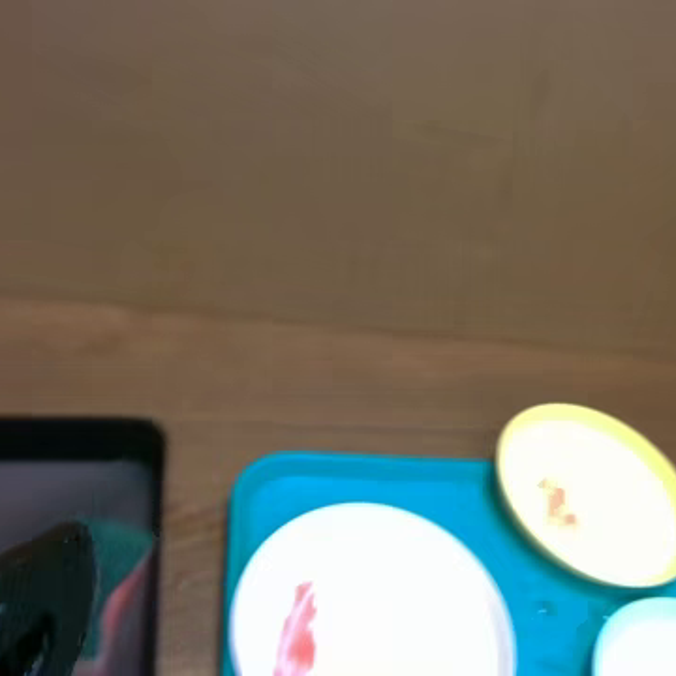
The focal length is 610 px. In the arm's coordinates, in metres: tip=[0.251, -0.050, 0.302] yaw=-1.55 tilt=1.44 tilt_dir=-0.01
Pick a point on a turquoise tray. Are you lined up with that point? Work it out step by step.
Turquoise tray: at (562, 607)
Going straight down, the gripper lands: below the image
Gap right in the image ≈ 0.212 m
Gap up in the image ≈ 0.211 m
Image right, in the arm's axes = (cos(yaw), sin(yaw)) = (cos(-1.55), sin(-1.55)) = (0.021, -1.000)
Image up, in the arm's axes = (-sin(yaw), cos(yaw)) = (1.000, 0.021)
Move = gap right × image right + gap up × image up = 0.212 × (0.021, -1.000) + 0.211 × (1.000, 0.021) = (0.215, -0.208) m
New position = tip + move = (0.251, -0.050) + (0.215, -0.208) = (0.466, -0.258) m
Distance to move = √(0.215² + (-0.208)²) = 0.299 m
Lined up (within 0.02 m)? 0.299 ≥ 0.02, so no
